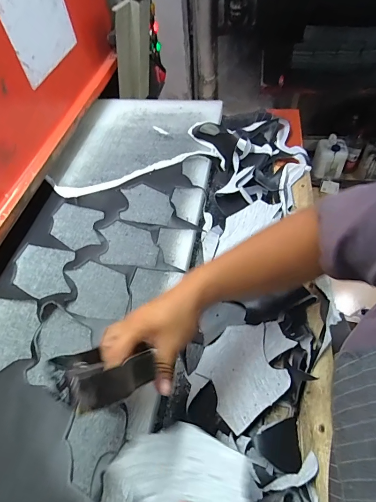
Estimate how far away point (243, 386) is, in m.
0.45
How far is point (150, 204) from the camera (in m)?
0.67
